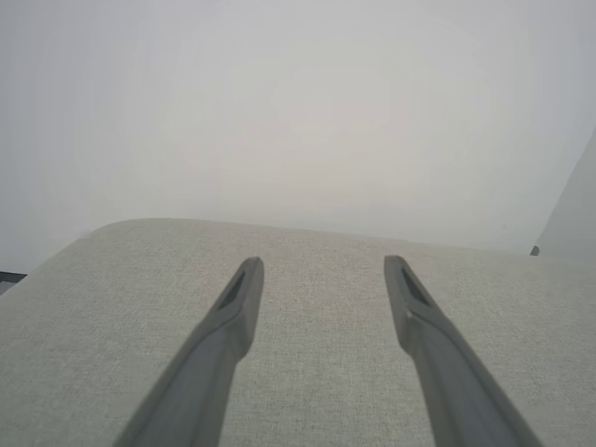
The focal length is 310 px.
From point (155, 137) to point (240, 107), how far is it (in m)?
0.19

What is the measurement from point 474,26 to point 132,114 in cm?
66.1

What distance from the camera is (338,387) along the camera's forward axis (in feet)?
0.76

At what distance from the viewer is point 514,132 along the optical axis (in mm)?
571

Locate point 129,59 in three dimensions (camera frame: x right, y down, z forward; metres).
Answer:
(-0.310, -0.303, 0.581)

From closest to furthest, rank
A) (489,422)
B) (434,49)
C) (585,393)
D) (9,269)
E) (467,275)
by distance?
1. (489,422)
2. (585,393)
3. (467,275)
4. (434,49)
5. (9,269)

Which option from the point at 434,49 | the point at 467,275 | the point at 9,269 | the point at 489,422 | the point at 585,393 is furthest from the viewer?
the point at 9,269

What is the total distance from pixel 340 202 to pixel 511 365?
46.9cm

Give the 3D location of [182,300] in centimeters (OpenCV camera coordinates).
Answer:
(-11.1, 7.5, 31.3)

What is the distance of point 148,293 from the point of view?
324mm

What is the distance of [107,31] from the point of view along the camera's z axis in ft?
1.84

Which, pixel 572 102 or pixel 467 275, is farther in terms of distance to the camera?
pixel 572 102

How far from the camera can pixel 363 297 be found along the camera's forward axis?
1.051ft

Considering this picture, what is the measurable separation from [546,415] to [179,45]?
2.315 ft

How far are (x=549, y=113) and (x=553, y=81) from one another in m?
0.06

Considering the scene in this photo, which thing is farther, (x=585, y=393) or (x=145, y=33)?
(x=145, y=33)

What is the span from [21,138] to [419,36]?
83.2cm

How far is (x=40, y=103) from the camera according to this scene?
641 millimetres

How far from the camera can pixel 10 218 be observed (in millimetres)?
795

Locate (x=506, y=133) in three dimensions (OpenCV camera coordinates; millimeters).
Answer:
(422, -182, 574)

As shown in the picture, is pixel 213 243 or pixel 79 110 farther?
pixel 79 110

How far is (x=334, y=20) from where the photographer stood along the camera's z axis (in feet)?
1.67

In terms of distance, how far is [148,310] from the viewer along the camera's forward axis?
30.3cm
